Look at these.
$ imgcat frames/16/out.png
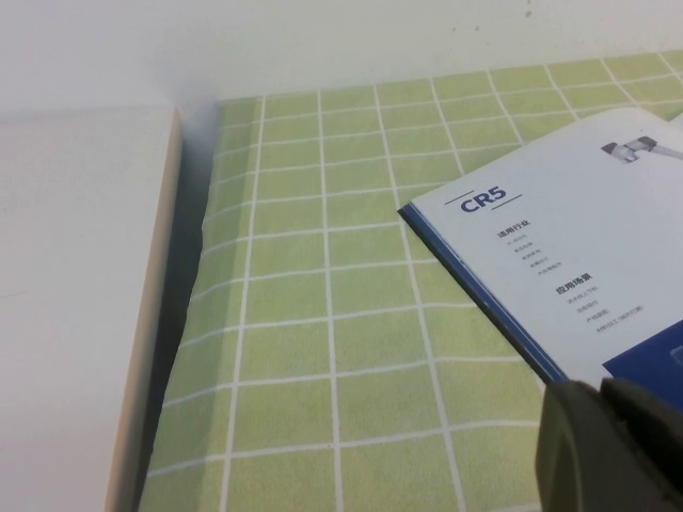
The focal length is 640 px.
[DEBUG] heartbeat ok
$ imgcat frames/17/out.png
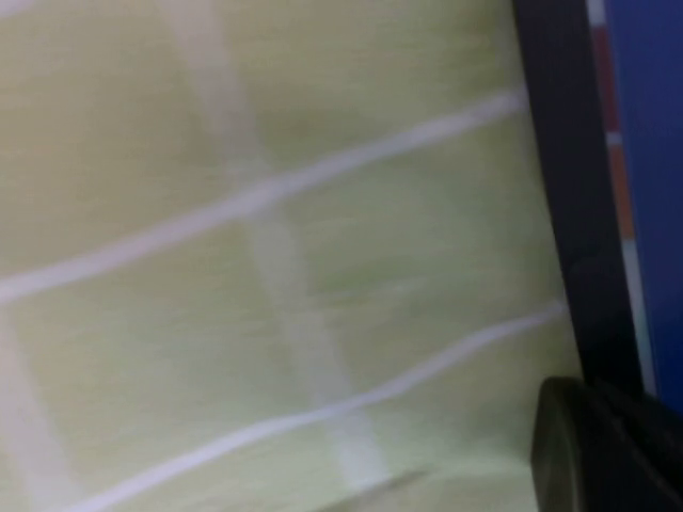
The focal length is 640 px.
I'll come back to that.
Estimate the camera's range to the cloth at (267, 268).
13.1 centimeters.
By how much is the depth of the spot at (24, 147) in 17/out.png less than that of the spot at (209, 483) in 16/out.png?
16.4 centimeters.
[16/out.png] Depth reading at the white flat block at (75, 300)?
38.6 centimeters.
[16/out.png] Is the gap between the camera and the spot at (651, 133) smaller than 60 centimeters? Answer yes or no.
Yes.
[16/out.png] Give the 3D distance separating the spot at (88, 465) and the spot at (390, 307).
16.9 centimeters.
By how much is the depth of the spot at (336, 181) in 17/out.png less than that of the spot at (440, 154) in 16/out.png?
34.5 centimeters.
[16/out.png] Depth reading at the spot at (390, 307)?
35.6 centimeters.
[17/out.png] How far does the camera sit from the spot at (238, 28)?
12.2 centimeters.
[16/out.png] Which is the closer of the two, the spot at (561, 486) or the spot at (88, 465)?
The spot at (561, 486).
